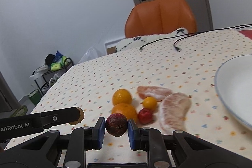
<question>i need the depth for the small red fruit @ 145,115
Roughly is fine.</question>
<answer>22 cm.</answer>
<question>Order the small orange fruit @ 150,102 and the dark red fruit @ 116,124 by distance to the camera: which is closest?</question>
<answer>The dark red fruit.</answer>
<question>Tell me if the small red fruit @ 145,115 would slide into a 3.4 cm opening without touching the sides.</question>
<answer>Yep.</answer>
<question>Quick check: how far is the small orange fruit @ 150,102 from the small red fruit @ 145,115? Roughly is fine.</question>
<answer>3 cm.</answer>
